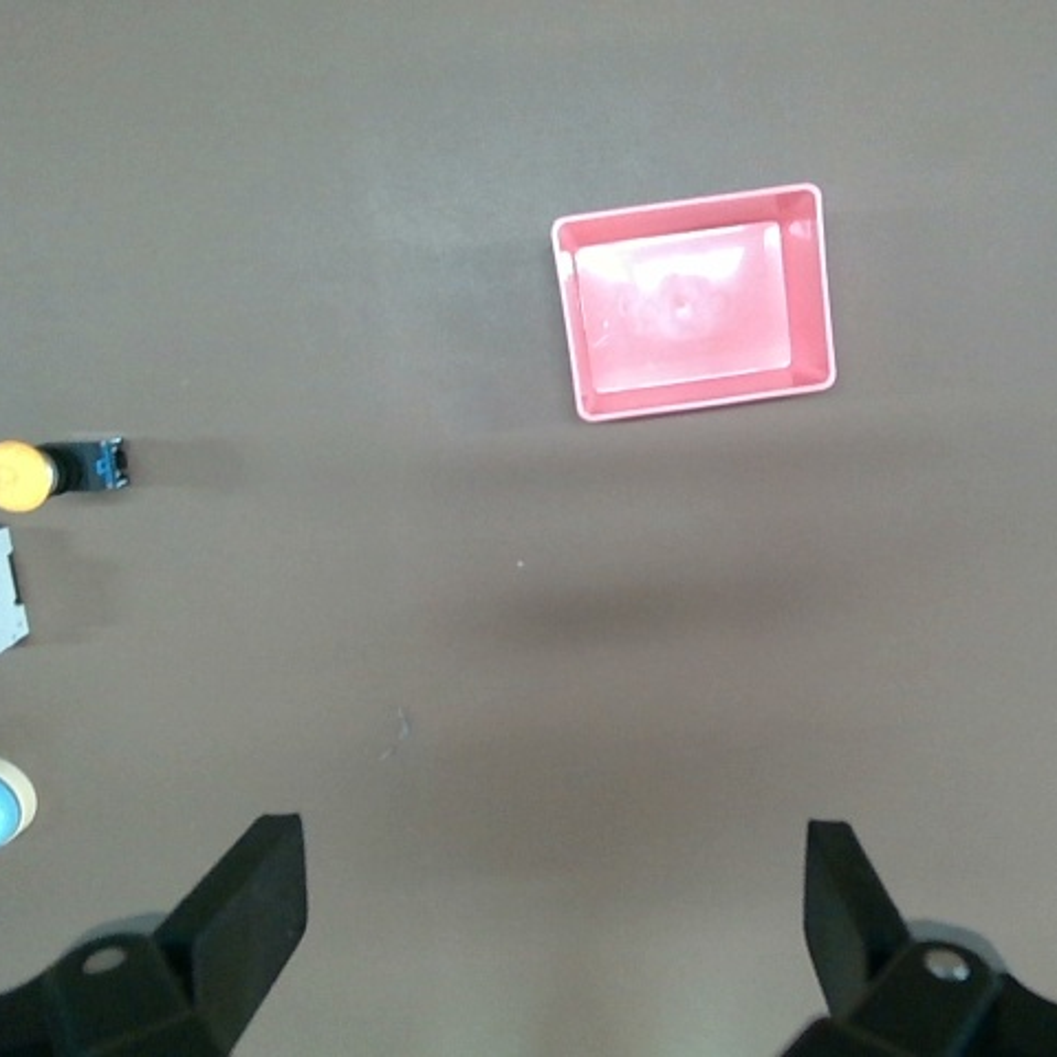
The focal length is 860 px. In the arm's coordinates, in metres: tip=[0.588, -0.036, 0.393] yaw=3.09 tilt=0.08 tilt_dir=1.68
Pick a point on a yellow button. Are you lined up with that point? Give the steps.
Yellow button: pixel (16, 470)
Going straight down, the gripper lands at: (588, 504)
Offset right in the picture ≈ -0.312 m
Offset up in the picture ≈ 0.038 m
Picture right, in the arm's axes = (cos(yaw), sin(yaw)) = (cos(3.09), sin(3.09)) = (-0.999, 0.052)
Picture up, in the arm's axes = (-sin(yaw), cos(yaw)) = (-0.052, -0.999)
Move = offset right · picture right + offset up · picture up = -0.312 · (-0.999, 0.052) + 0.038 · (-0.052, -0.999) = (0.310, -0.054) m
Target = tip + move = (0.588, -0.036) + (0.310, -0.054) = (0.898, -0.090) m
Distance to move = √(0.310² + (-0.054)²) = 0.315 m
Lined up (within 0.02 m)? 0.315 ≥ 0.02, so no
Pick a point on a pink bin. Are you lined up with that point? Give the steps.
Pink bin: pixel (703, 401)
Going straight down, the gripper lands at: (588, 504)
Offset right in the picture ≈ 0.069 m
Offset up in the picture ≈ 0.067 m
Picture right, in the arm's axes = (cos(yaw), sin(yaw)) = (cos(3.09), sin(3.09)) = (-0.999, 0.052)
Picture up, in the arm's axes = (-sin(yaw), cos(yaw)) = (-0.052, -0.999)
Move = offset right · picture right + offset up · picture up = 0.069 · (-0.999, 0.052) + 0.067 · (-0.052, -0.999) = (-0.072, -0.063) m
Target = tip + move = (0.588, -0.036) + (-0.072, -0.063) = (0.516, -0.099) m
Distance to move = √((-0.072)² + (-0.063)²) = 0.096 m
Lined up (within 0.02 m)? 0.096 ≥ 0.02, so no
